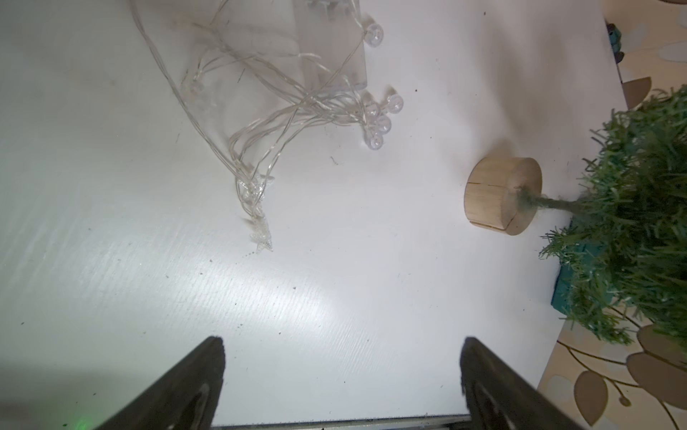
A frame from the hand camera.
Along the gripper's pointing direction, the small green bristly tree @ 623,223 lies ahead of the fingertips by 12.4 cm.
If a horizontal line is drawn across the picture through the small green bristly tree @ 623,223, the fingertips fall below it.
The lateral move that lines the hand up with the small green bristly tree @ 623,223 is 25.0 cm to the right.
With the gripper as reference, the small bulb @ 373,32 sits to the right.
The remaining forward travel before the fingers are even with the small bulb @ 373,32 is 20.5 cm.
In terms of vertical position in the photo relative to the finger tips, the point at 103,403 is further down.
